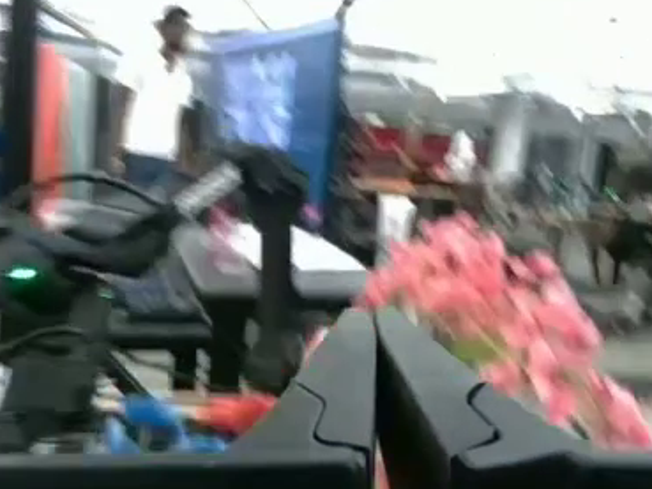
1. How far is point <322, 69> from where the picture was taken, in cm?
108.0 centimeters
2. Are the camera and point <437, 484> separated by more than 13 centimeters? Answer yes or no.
no
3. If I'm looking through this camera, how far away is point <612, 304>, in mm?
4828 millimeters
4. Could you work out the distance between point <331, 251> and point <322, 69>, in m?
0.571 meters
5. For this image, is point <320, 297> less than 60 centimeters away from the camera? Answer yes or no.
no
